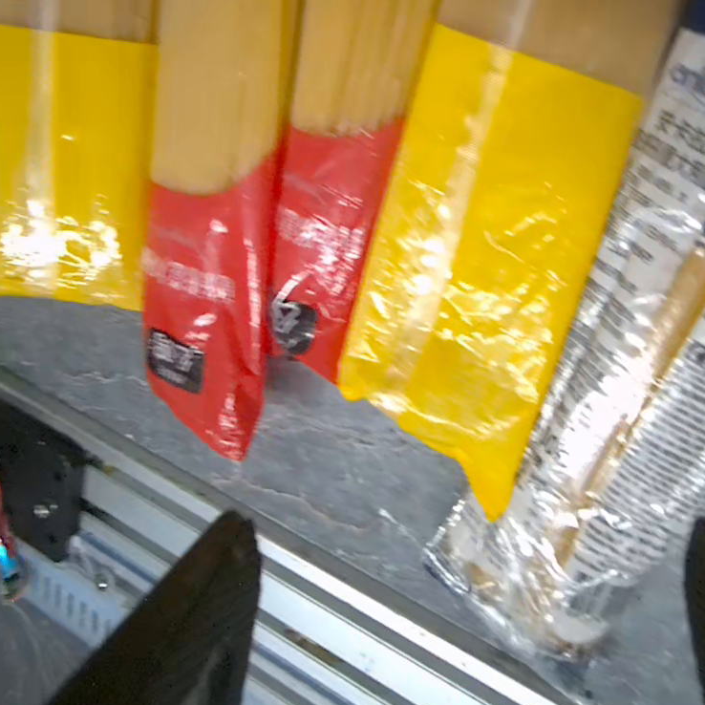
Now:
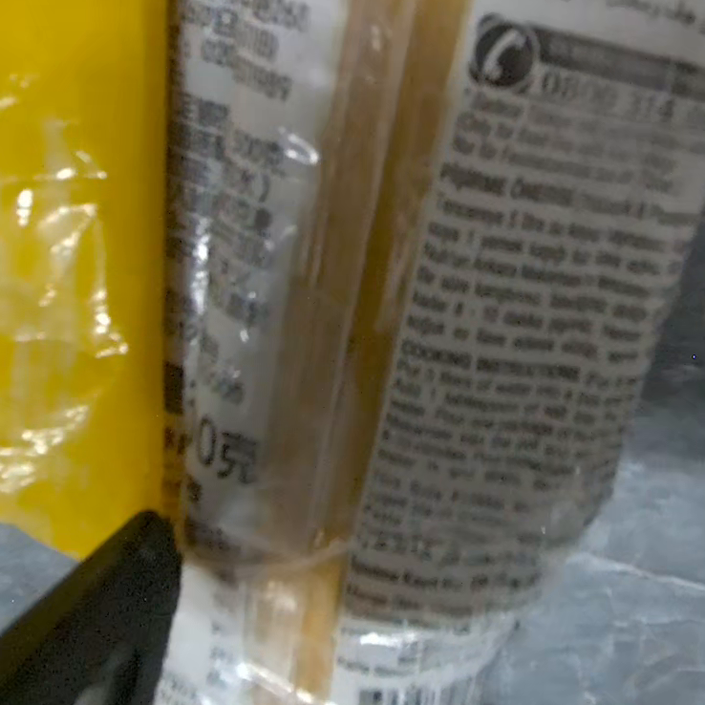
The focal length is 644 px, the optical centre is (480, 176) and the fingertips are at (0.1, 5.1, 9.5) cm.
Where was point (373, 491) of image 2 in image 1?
[608, 485]
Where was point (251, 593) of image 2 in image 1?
[543, 515]
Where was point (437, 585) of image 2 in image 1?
[623, 533]
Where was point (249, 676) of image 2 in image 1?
[533, 550]
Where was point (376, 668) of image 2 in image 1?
[589, 563]
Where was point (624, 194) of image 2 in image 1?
out of view
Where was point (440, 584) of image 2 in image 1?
[624, 534]
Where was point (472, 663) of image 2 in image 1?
[625, 581]
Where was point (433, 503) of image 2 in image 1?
[629, 497]
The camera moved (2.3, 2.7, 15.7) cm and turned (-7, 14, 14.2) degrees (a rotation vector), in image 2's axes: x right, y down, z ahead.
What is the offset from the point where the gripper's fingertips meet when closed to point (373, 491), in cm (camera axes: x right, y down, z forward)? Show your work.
In image 1: (608, 485)
Lens distortion: small
With the camera's turn undone = (608, 485) rotated by (7, -14, -14.2) degrees = (505, 368)
Parallax in x = 505 − 373 = 132 px
Pixels from centre = 505 − 480 = 25 px
Depth = (focal length × move right − pixels from centre × move ahead) ÷ parallax = (644 × 2.3 − 25 × 15.7) ÷ 132 = (1481.2 − 392.5) ÷ 132 = 1088.7 ÷ 132 = 8.2 cm
Right of the camera ≈ -1.4 cm
Down from the camera ≈ 3.8 cm
From the fingertips = (right, down, depth) − fingertips = (-1.4, 3.8, 8.2) − (0.1, 5.1, 9.5) = (-1.5, -1.3, -1.3) cm
Between the fingers? maybe
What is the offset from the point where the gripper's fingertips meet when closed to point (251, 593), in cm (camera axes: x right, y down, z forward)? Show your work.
In image 1: (543, 515)
Lens distortion: small
With the camera's turn undone = (543, 515) rotated by (7, -14, -14.2) degrees = (455, 413)
Parallax in x = 455 − 251 = 204 px
Pixels from centre = 455 − 480 = -25 px
Depth = (focal length × move right − pixels from centre × move ahead) ÷ parallax = (644 × 2.3 − (-25) × 15.7) ÷ 204 = (1481.2 − (-392.5)) ÷ 204 = 1873.7 ÷ 204 = 9.2 cm
Right of the camera ≈ -3.2 cm
Down from the camera ≈ 5.5 cm
From the fingertips = (right, down, depth) − fingertips = (-3.2, 5.5, 9.2) − (0.1, 5.1, 9.5) = (-3.3, 0.4, -0.3) cm
Between the fingers? maybe
